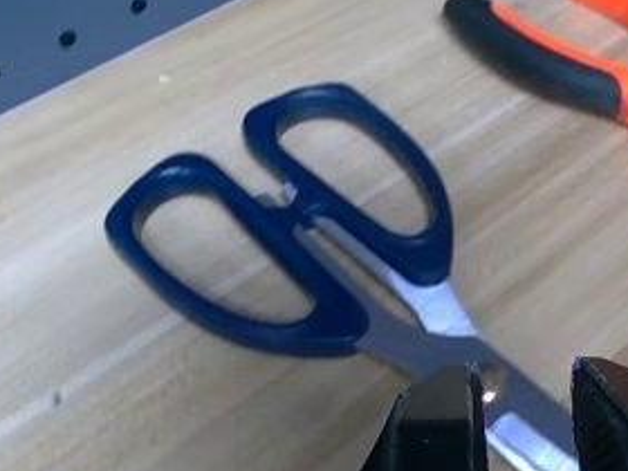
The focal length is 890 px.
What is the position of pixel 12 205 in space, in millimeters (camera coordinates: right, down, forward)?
(-82, -7, 258)

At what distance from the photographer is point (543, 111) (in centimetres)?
26.4

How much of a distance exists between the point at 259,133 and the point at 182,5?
0.064 m

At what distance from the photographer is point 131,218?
239 mm

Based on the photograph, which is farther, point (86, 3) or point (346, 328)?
point (86, 3)

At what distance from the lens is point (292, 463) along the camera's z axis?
19.8cm

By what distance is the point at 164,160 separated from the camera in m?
0.249

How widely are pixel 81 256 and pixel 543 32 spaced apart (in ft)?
0.523

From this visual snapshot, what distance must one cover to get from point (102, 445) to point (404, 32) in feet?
0.534

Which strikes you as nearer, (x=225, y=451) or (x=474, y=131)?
(x=225, y=451)

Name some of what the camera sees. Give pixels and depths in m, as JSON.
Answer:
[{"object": "scissors", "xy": [324, 234], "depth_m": 0.239}]

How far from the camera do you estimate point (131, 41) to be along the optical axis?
0.290 metres

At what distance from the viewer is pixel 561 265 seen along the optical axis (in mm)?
226

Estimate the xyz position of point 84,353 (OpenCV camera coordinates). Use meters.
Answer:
(-0.056, 0.030, 0.224)

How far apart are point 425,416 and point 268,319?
0.468 ft

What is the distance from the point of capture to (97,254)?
0.244 m

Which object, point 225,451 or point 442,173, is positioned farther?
point 442,173

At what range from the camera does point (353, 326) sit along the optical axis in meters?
0.212
